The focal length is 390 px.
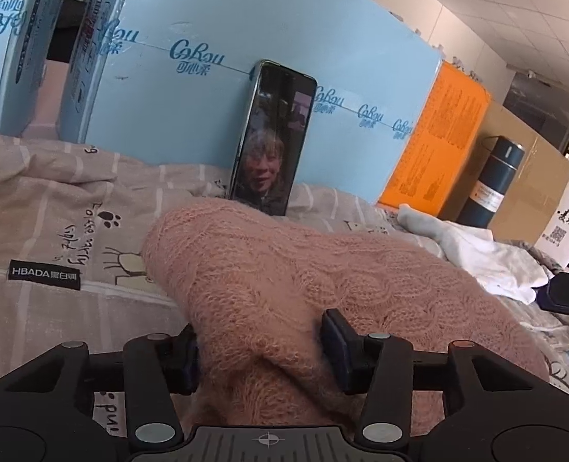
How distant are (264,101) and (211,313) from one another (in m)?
0.301

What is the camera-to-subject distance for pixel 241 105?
37.8 centimetres

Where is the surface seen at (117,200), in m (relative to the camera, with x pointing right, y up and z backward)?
(-0.132, 0.024, -0.285)

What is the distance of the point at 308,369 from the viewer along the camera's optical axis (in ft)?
0.348

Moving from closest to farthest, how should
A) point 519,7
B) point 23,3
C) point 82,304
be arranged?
point 82,304, point 23,3, point 519,7

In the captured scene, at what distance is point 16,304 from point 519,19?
197.97 inches

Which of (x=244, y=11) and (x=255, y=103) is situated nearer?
(x=244, y=11)

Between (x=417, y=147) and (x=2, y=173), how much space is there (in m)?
0.643

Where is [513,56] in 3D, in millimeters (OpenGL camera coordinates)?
(3564, 2671, -4792)

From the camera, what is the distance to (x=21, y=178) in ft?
0.745

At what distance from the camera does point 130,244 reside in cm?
26.6

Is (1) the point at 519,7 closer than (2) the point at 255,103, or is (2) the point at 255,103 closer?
(2) the point at 255,103

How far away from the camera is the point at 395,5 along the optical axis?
13.929 feet

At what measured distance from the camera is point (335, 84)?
0.436m

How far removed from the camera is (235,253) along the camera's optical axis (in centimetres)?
13.2

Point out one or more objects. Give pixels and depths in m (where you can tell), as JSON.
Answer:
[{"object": "pink sweater", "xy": [321, 279]}, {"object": "bedspread", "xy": [25, 201], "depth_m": 0.230}]

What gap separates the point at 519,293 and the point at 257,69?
49.2 centimetres

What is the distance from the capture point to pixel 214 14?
1.012 feet
